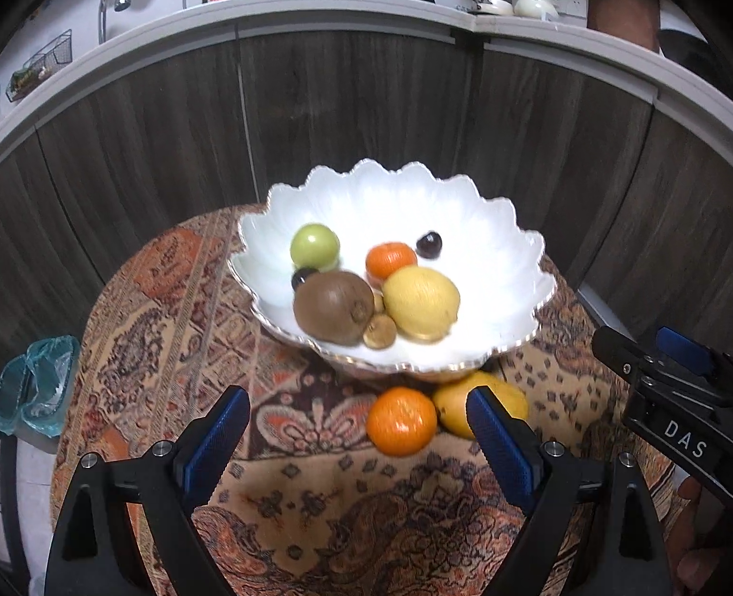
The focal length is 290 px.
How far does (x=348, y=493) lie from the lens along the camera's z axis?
0.16 meters

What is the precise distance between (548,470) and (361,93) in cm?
55.7

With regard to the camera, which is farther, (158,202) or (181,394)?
(158,202)

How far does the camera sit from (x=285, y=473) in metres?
0.17

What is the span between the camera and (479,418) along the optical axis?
0.10 metres

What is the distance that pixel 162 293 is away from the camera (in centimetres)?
26.7

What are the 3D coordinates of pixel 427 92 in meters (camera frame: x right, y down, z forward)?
(0.122, -0.404, 0.463)

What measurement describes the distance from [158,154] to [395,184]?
39.8 cm

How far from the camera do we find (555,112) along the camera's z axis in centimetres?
31.8

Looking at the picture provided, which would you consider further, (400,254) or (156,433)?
(400,254)

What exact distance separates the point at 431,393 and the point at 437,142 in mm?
545

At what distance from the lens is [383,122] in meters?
0.48

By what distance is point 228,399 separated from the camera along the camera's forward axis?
93 millimetres

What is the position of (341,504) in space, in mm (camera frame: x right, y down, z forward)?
(-15, 132, 153)

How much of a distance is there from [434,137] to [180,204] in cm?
52.5

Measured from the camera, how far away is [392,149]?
0.54 meters

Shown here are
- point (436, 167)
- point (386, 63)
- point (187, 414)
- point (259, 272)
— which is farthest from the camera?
point (436, 167)

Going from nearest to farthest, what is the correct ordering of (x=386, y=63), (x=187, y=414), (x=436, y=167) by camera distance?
(x=187, y=414)
(x=386, y=63)
(x=436, y=167)

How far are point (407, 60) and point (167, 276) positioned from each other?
20.66 inches

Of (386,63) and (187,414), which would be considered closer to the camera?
(187,414)

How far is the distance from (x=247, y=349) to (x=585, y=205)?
19.06 inches

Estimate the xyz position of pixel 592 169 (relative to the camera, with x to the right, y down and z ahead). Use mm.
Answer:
(331, -191, 302)

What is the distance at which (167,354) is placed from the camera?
0.22m
